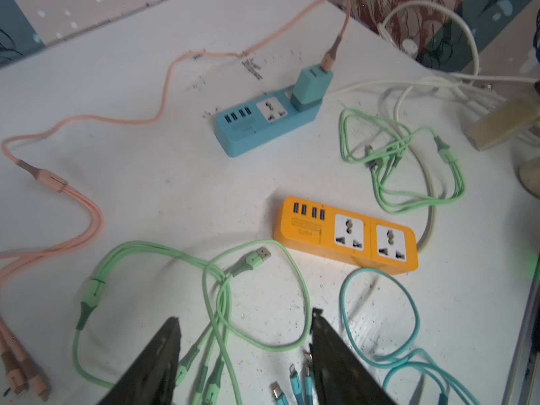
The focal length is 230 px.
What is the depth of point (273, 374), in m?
0.221
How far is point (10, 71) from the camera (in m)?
0.321
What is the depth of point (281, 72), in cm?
39.1
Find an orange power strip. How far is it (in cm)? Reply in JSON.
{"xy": [346, 234], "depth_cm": 25.5}
